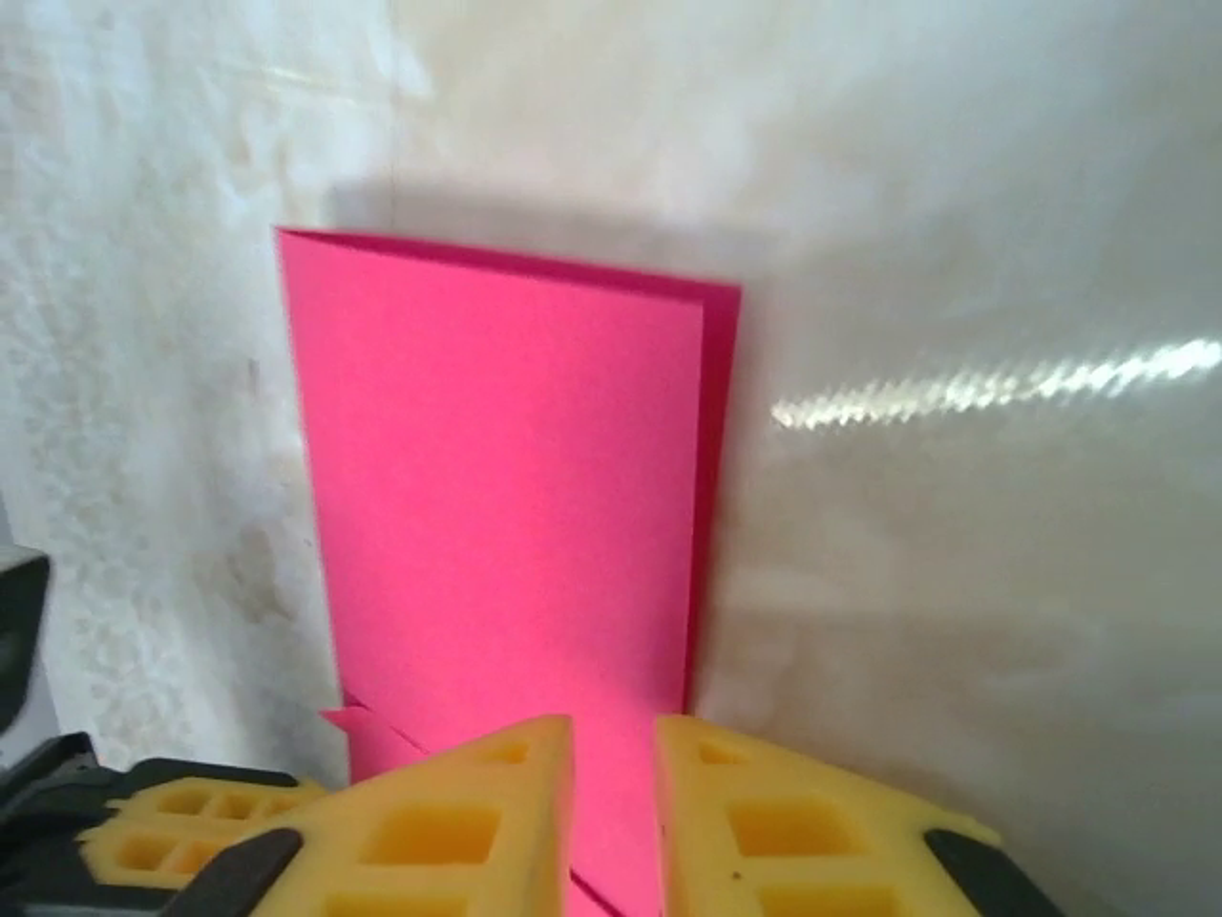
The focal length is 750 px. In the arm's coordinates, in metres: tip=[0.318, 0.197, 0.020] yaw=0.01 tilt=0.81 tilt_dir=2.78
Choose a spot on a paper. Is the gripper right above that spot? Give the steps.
Paper: pixel (516, 411)
Where the gripper would land: (665, 723)
Gap right in the image ≈ -0.025 m
Gap up in the image ≈ 0.040 m
Image right, in the arm's axes = (cos(yaw), sin(yaw)) = (cos(0.01), sin(0.01)) = (1.000, 0.010)
Image up, in the arm's axes = (-sin(yaw), cos(yaw)) = (-0.010, 1.000)
Move = gap right · image right + gap up · image up = -0.025 · (1.000, 0.010) + 0.040 · (-0.010, 1.000) = (-0.025, 0.040) m
New position = tip + move = (0.318, 0.197) + (-0.025, 0.040) = (0.293, 0.237) m
Length of the move = √((-0.025)² + 0.040²) = 0.047 m
Lined up (within 0.02 m)? 0.047 ≥ 0.02, so no
